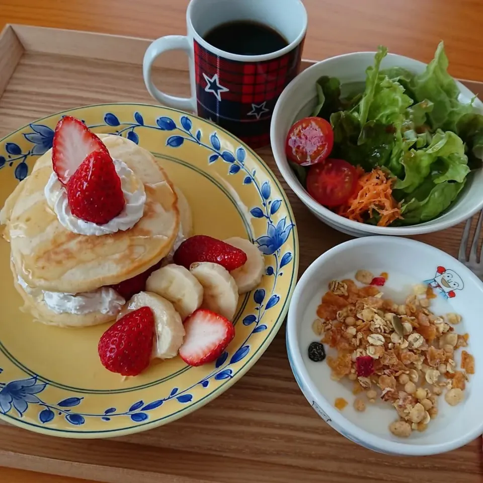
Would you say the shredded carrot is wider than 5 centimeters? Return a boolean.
false
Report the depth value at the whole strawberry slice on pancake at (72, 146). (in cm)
approximately 43.5 centimeters
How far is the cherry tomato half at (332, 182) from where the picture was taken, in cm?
approximately 45.5 centimeters
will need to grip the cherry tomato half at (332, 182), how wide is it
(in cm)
approximately 2.8 centimeters
